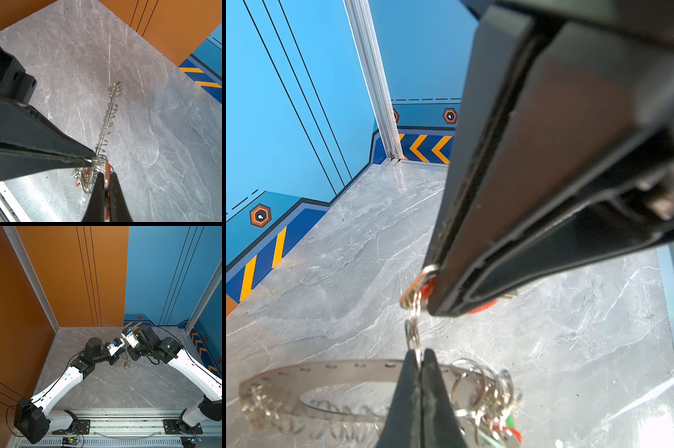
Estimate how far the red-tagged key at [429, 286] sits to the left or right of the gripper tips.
right by 4 mm
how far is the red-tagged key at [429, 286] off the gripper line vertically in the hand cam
up by 31 mm
